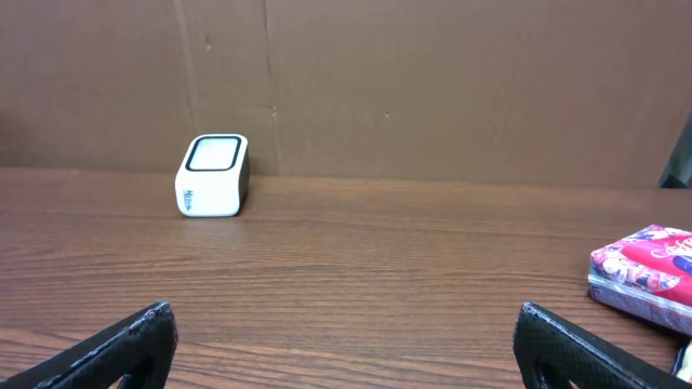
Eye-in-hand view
From the hand's current position, the scanner at pixel (212, 176) is to the left.
From the hand's current position, the packet at pixel (646, 275) is to the right.
The along-axis distance from the fingertips to the packet at pixel (646, 275) works out to 0.179 m.
